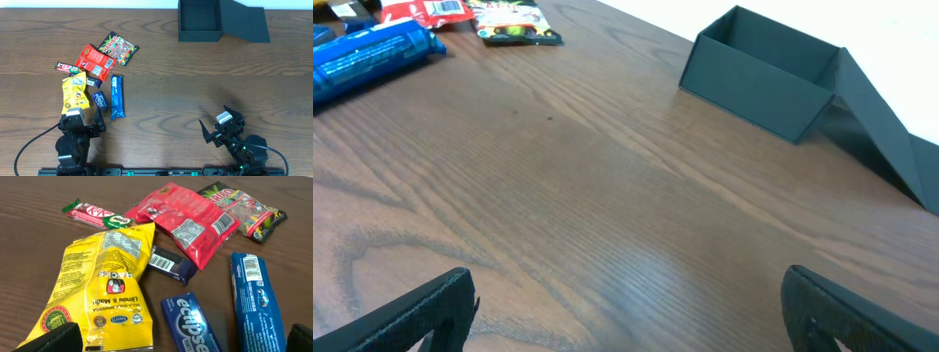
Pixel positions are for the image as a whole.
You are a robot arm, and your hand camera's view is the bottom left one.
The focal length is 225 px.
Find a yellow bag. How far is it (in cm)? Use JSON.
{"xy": [106, 287], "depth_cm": 21.1}
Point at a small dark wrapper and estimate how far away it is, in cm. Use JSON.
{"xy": [171, 264], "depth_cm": 27.9}
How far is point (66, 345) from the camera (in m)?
0.085
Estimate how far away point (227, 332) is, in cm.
24.6
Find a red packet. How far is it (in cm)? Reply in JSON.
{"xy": [185, 222], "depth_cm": 31.3}
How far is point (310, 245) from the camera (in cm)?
37.3
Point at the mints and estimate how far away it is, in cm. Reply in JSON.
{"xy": [193, 333], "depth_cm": 21.6}
